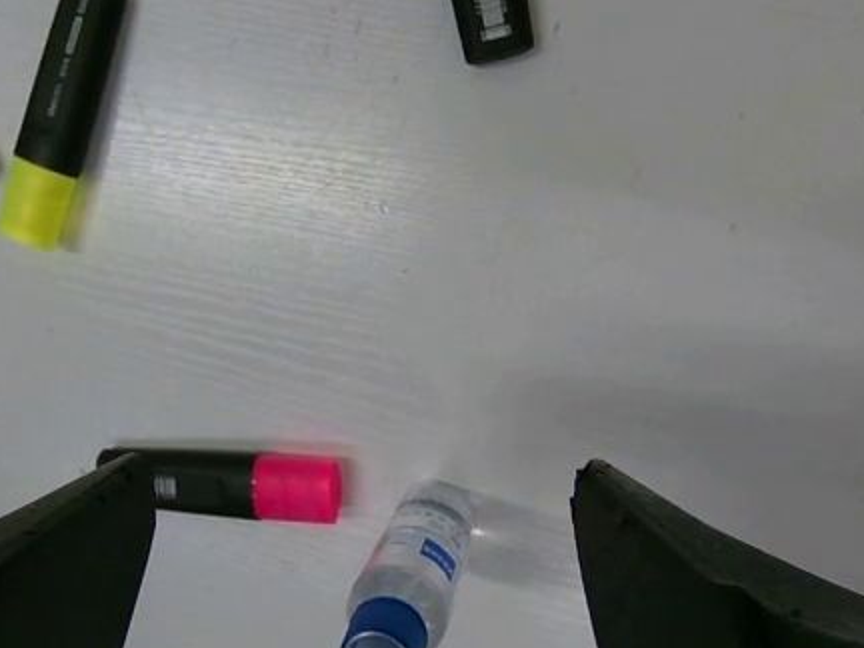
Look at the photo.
The real-world width of the pink cap at (297, 489) is close to 3.4 centimetres.
The pink cap at (297, 489) lies at a distance from the yellow-capped highlighter at (57, 131) of about 16.6 centimetres.
